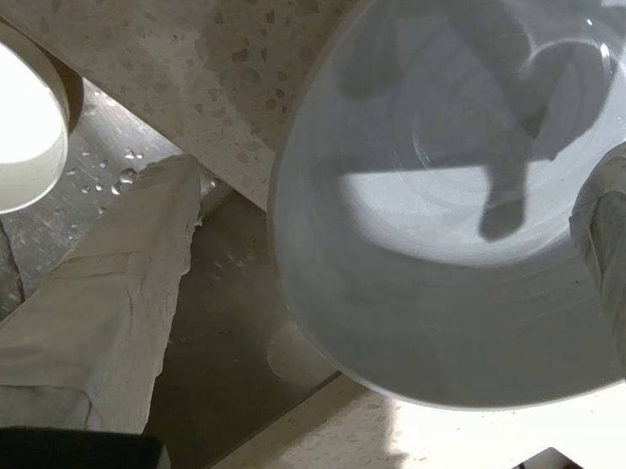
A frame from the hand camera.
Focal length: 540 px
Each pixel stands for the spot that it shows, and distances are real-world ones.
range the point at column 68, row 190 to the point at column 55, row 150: 3.6 cm
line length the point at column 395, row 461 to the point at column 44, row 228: 30.4 cm
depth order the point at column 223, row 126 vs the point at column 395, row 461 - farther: the point at column 395, row 461
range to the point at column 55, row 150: 36.4 cm
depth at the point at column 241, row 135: 14.8 cm
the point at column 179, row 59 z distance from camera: 13.4 cm
